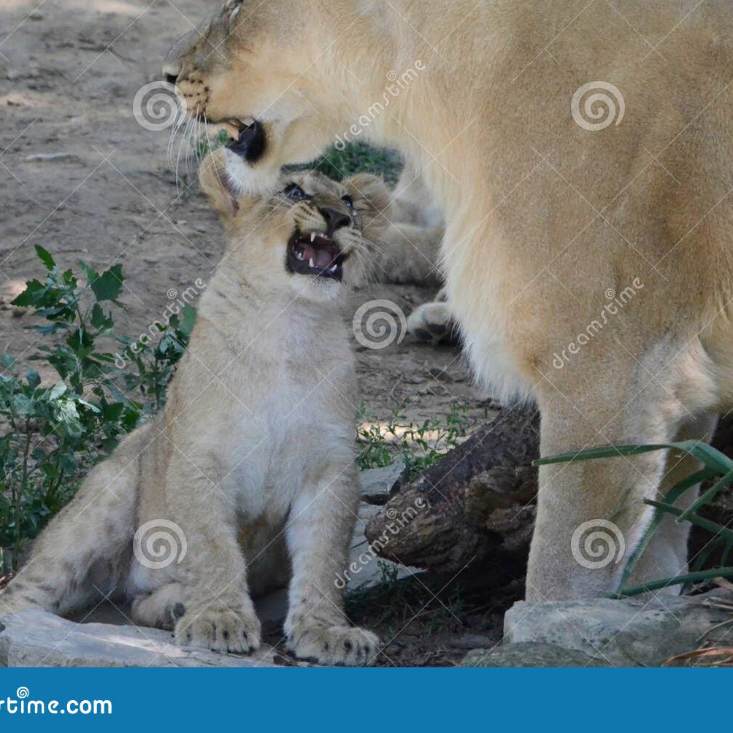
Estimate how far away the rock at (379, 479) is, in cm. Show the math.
Opposite edges: (359, 472), (403, 472)
Real size ≈ 15.8 cm
Apparent size = 403 − 359 = 44 px
Focal length ≈ 3120 px
Distance = focal length × real size / apparent size = 3120 × 15.8 / 44 = 1120.4 cm
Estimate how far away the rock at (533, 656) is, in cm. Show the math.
Opposite edges: (459, 663), (609, 663)
Real size ≈ 34.2 cm
Apparent size = 609 − 459 = 150 px
Distance = focal length × real size / apparent size = 3120 × 34.2 / 150 = 711.4 cm
